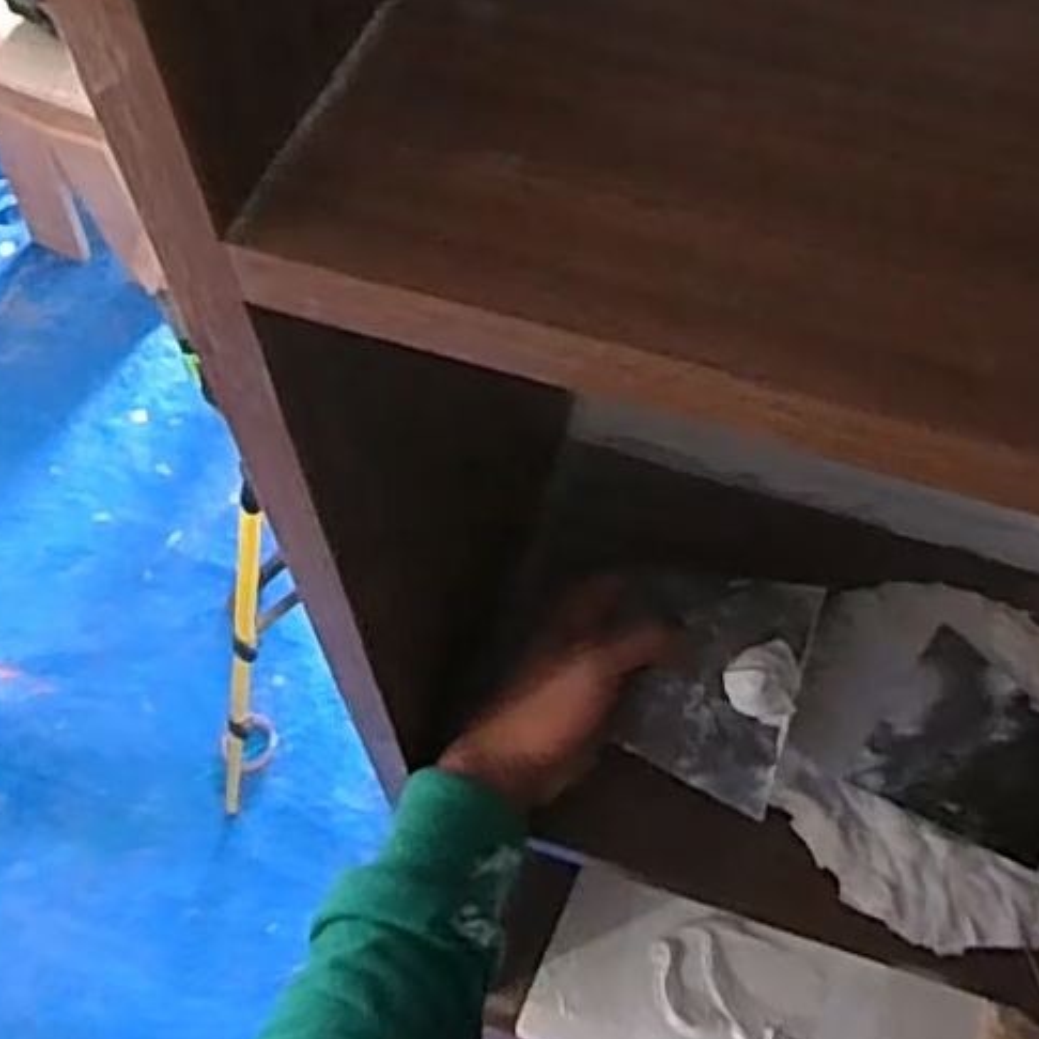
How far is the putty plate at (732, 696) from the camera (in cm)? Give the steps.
Edges: (783, 582), (720, 805)
Actual size ≈ 11.1 cm
Size in the image = sqrt((783 - 720)^2 + (805 - 582)^2) = 232 px
Focal length ≈ 1210 px
Depth = focal length * actual size / size in the image = 1210 * 11.1 / 232 = 57.9 cm
